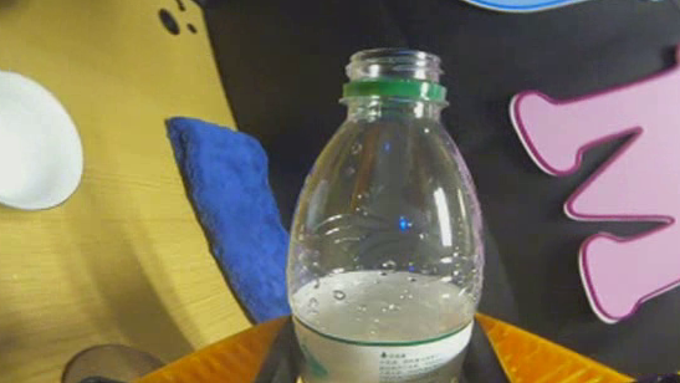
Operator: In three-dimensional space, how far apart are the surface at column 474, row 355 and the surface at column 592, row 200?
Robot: approximately 0.438 metres
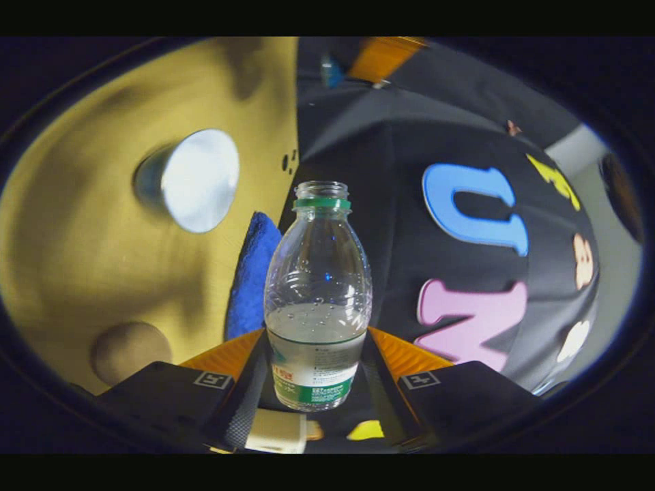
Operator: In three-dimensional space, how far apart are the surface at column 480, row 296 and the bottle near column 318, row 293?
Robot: approximately 0.532 metres
